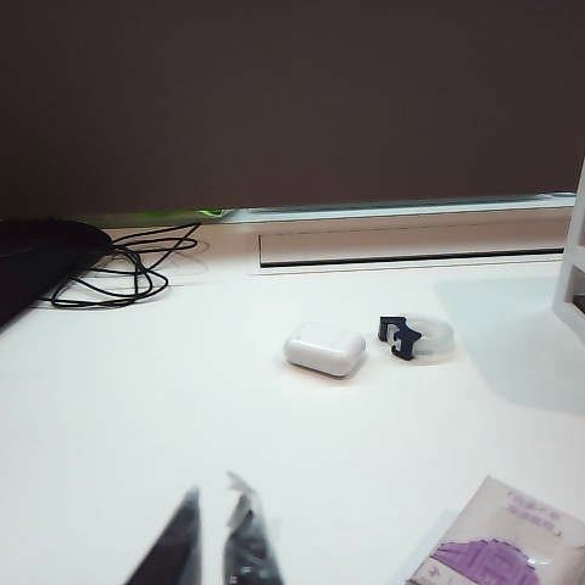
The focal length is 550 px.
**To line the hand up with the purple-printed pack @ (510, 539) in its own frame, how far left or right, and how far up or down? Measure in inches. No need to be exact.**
right: 4, down: 5

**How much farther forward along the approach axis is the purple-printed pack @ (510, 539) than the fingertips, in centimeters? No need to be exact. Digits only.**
9

